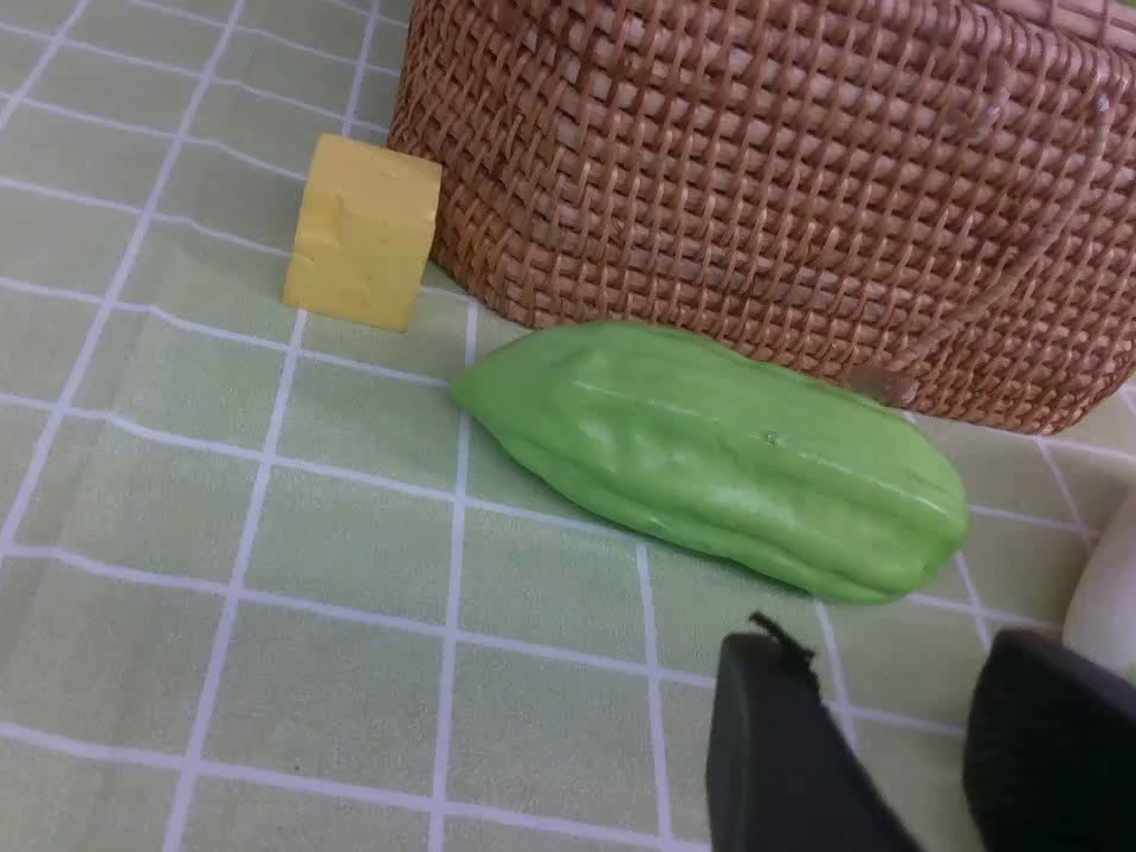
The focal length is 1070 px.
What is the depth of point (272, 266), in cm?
29.6
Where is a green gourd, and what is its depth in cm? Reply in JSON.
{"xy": [714, 454], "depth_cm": 24.3}
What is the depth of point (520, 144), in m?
0.280
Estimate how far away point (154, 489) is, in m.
0.234
